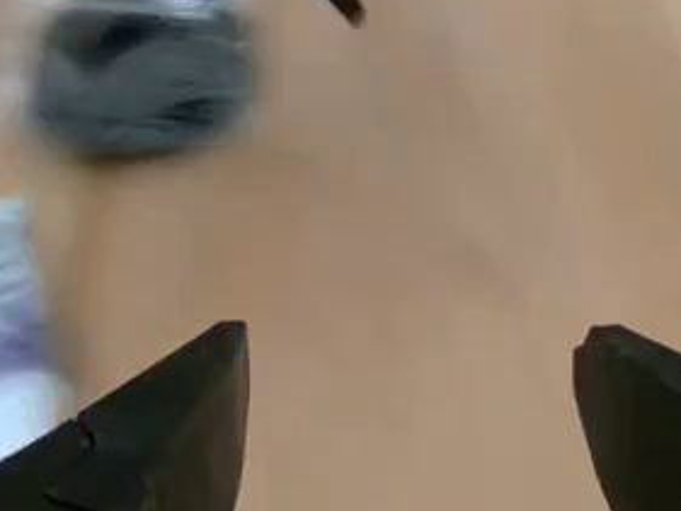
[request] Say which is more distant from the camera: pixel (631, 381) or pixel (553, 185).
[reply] pixel (553, 185)
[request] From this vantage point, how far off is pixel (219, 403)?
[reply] ~8.9 centimetres
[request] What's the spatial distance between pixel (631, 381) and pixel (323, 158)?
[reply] ~15.8 centimetres
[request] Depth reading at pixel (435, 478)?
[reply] ~17.2 centimetres
